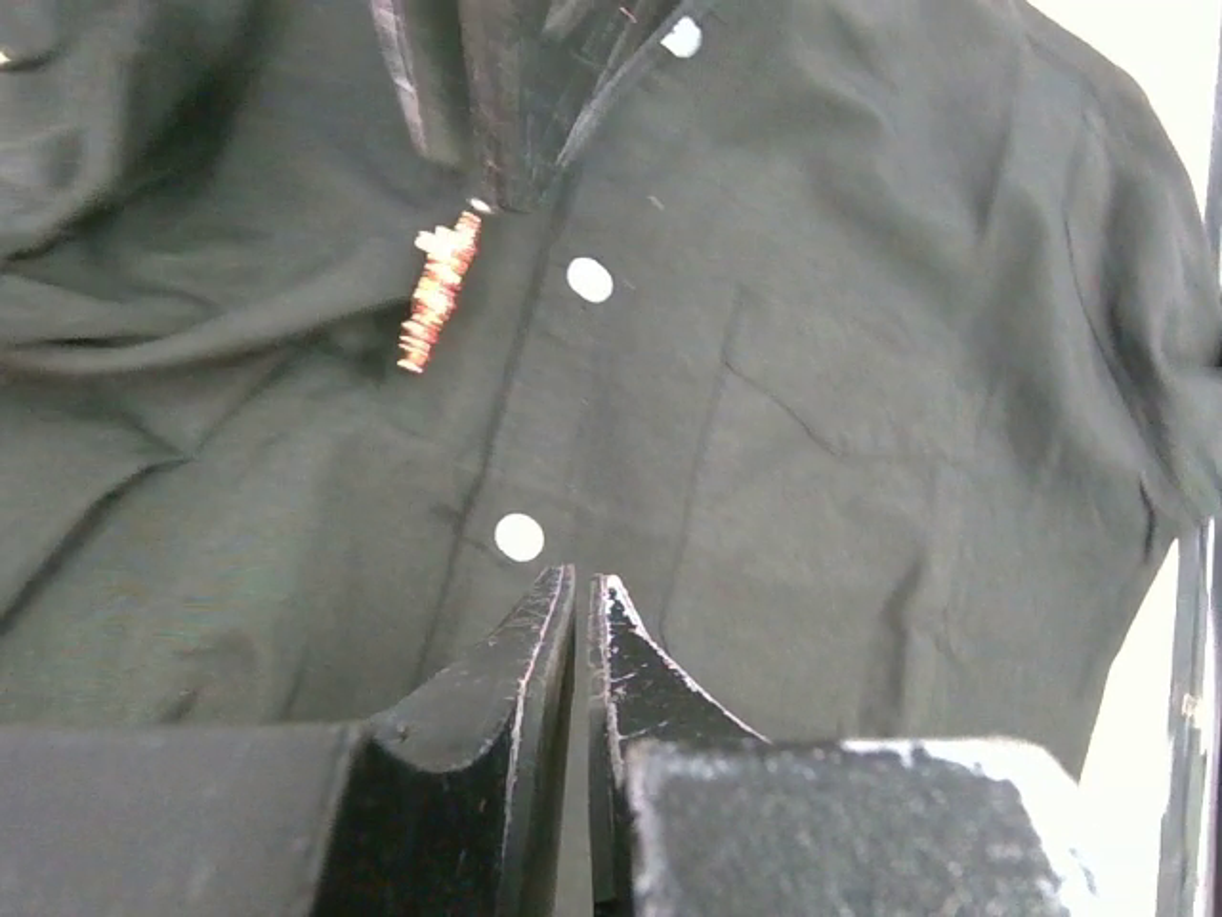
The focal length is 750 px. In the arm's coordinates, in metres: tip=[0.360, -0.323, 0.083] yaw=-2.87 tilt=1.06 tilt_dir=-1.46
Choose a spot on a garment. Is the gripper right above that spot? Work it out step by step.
Garment: at (881, 425)
Spot straight below the gripper: (528, 594)
Offset right in the picture ≈ 0.122 m
Offset up in the picture ≈ 0.057 m
Picture right, in the arm's axes = (cos(yaw), sin(yaw)) = (cos(-2.87), sin(-2.87)) = (-0.963, -0.268)
Picture up, in the arm's axes = (-sin(yaw), cos(yaw)) = (0.268, -0.963)
Move = offset right × picture right + offset up × picture up = 0.122 × (-0.963, -0.268) + 0.057 × (0.268, -0.963) = (-0.102, -0.088) m
New position = tip + move = (0.360, -0.323) + (-0.102, -0.088) = (0.258, -0.411) m
Distance to move = √((-0.102)² + (-0.088)²) = 0.135 m
Lined up (within 0.02 m)? 0.135 ≥ 0.02, so no
